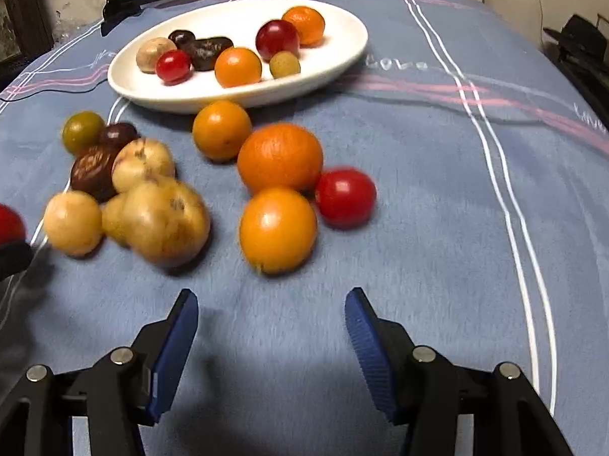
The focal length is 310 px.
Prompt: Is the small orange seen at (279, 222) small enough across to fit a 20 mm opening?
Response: nope

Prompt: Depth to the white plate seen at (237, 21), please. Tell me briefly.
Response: 332 mm.

